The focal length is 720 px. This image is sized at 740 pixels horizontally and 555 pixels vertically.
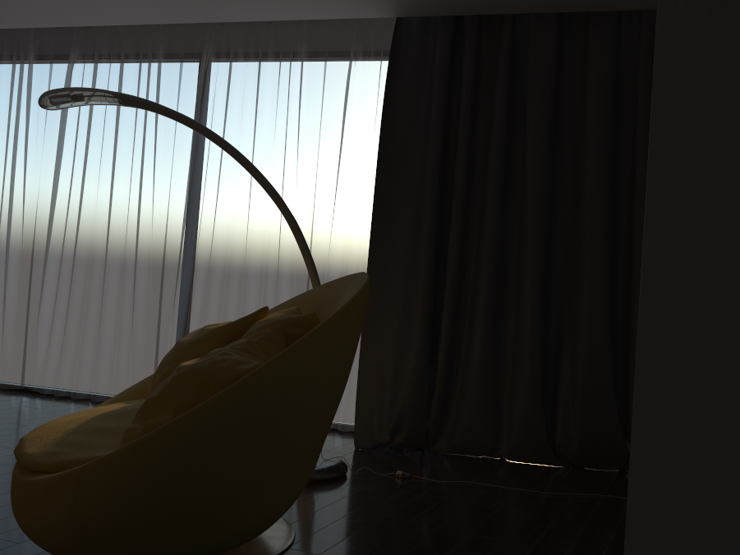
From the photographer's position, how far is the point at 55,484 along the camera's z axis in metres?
2.07

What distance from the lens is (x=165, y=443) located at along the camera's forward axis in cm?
199

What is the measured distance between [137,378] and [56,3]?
2.45m

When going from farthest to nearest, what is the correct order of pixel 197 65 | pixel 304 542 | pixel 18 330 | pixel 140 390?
pixel 18 330 > pixel 197 65 > pixel 140 390 > pixel 304 542

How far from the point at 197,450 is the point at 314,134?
3.17 m

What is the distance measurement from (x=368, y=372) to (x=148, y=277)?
1.93 metres

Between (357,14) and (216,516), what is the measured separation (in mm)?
3009

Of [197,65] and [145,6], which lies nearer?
[145,6]

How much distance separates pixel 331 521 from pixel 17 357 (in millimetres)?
3626

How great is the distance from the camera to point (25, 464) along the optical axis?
230 cm

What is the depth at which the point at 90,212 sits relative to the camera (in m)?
5.49

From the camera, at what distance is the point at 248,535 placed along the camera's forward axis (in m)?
2.29

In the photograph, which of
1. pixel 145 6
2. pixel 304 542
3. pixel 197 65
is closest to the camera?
pixel 304 542

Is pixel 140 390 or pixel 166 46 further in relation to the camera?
pixel 166 46

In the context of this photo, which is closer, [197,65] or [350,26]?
[350,26]

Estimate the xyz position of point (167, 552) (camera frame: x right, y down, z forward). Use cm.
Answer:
(-57, 77, 215)

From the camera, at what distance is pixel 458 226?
4.10 metres

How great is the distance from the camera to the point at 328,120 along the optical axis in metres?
4.82

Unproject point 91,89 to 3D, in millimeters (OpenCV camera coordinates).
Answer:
(-1267, -866, 3522)

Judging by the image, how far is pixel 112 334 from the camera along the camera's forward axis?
17.7ft

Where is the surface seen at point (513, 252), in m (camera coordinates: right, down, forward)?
(0.82, -0.14, 4.09)

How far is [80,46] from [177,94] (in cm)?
91

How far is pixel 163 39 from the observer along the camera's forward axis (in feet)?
17.3
